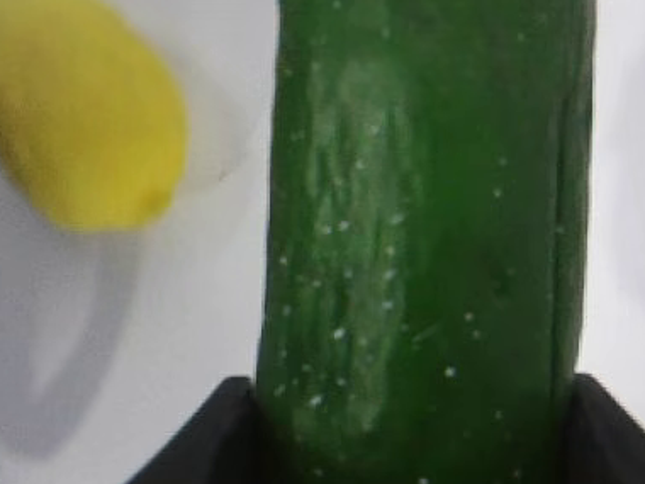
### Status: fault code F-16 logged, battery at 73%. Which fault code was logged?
The logged fault code is F-16.

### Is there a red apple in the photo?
No, there isn't.

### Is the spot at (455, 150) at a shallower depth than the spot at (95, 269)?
yes

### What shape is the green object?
It is long and roughly cylindrical.

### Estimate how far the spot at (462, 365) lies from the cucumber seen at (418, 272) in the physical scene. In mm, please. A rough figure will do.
12

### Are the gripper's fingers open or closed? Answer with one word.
Open

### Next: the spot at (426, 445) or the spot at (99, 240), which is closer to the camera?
spot at (426, 445)

